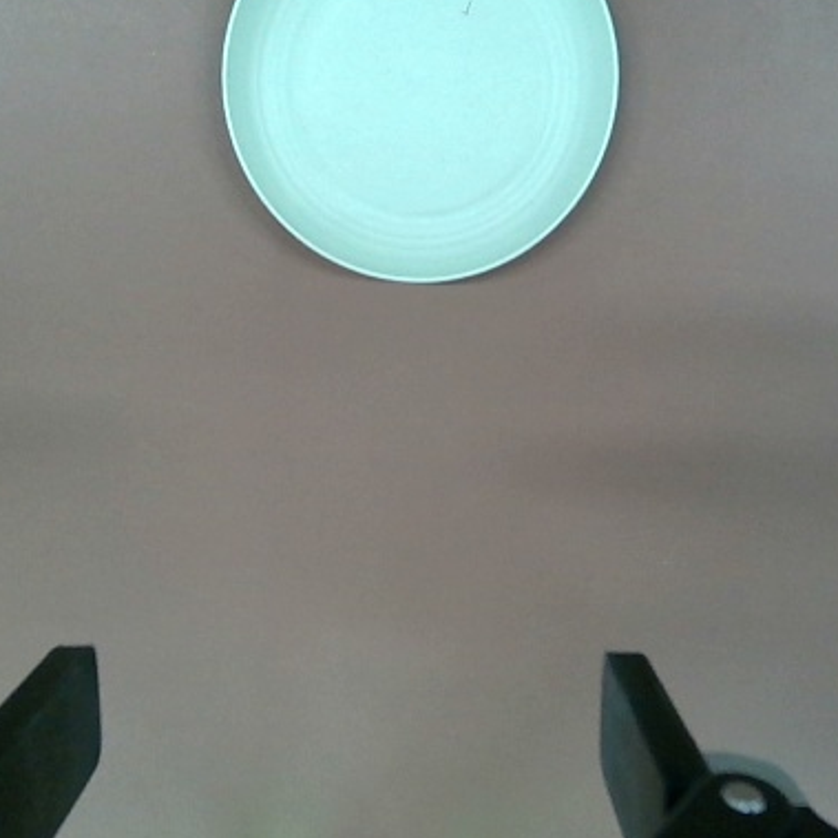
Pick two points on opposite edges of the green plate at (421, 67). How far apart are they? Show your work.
True size ≈ 22.6 cm
Edges: (224, 76), (617, 76)
Apparent size = 617 - 224 = 393 px
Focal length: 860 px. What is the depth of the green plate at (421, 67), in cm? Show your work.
Depth = focal length * true size / apparent size = 860 * 22.6 / 393 = 49.5 cm
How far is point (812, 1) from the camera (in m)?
0.492
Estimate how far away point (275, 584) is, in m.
0.600
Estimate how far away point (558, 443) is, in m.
0.566
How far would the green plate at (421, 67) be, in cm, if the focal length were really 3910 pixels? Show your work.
Depth = focal length * true size / apparent size = 3910 * 22.6 / 393 = 224.8 cm
